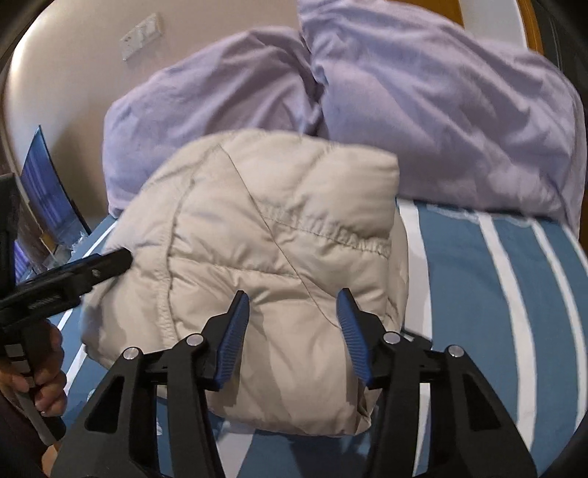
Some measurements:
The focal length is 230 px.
Query: Find the distance between the pillows at pixel (423, 110) and the camera.
(A) 14.9 centimetres (B) 22.6 centimetres (C) 34.2 centimetres
Result: (B)
Query: Find the distance between the bed at pixel (478, 294) and the camera.
(A) 17.9 centimetres (B) 35.1 centimetres
Result: (A)
Query: Find the distance between point (236, 170) and the camera.
(A) 32.4 centimetres (B) 16.4 centimetres (C) 8.3 centimetres
Result: (B)
